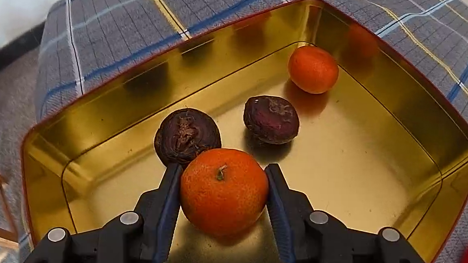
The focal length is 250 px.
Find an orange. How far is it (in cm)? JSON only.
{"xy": [224, 185], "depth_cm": 9.8}
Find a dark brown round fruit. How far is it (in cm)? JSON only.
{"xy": [186, 133], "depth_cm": 13.6}
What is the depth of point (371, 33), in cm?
14.6
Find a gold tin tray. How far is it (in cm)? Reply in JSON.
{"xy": [382, 152], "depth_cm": 14.7}
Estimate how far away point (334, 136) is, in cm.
15.8
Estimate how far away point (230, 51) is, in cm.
17.4
